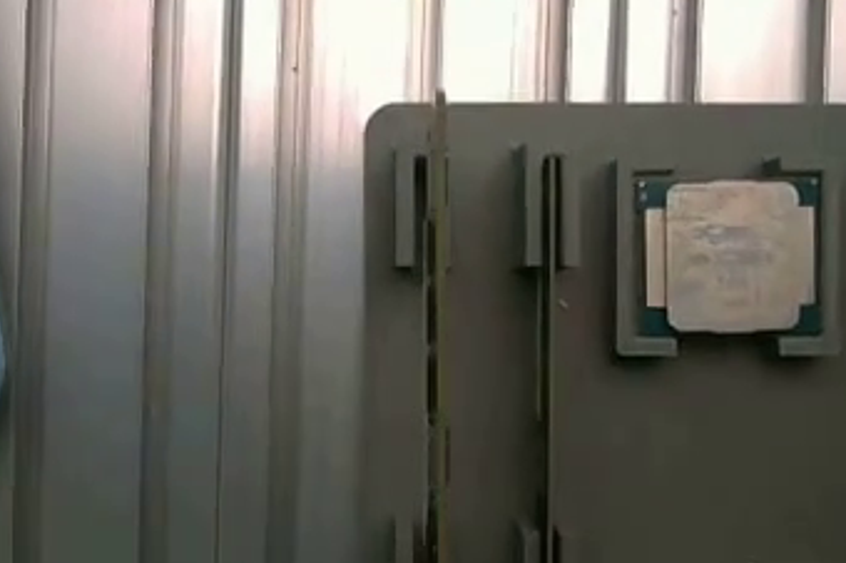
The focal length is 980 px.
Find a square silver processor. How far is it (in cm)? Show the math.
Pixel: (732, 247)
Opposite edges: (648, 256), (814, 256)
Size in the image = 814 - 648 = 166 px
Physical size: about 4.8 cm
Depth = focal length * physical size / size in the image = 980 * 4.8 / 166 = 28.3 cm
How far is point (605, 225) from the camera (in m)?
0.29
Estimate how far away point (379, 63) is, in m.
0.30
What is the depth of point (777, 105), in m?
0.29
